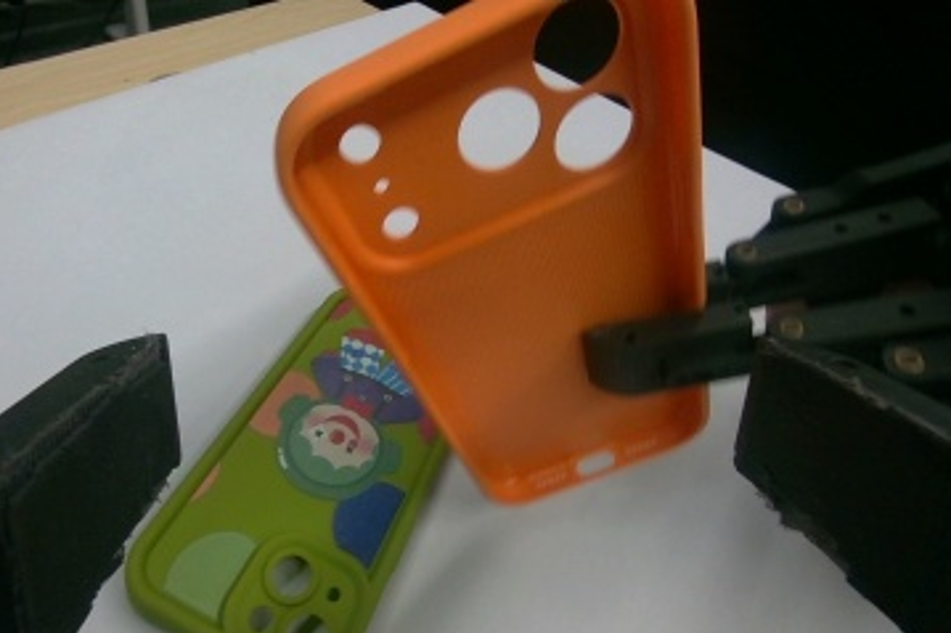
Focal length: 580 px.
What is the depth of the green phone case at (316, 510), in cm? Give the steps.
True size ≈ 7.6 cm
Edge pixels: (221, 435), (394, 571)
Apparent size = sqrt((394 - 221)^2 + (571 - 435)^2) = 220 px
Distance from the camera = focal length * true size / apparent size = 580 * 7.6 / 220 = 20.0 cm
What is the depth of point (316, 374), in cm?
23.0
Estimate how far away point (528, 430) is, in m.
0.17
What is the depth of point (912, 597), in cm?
6.3
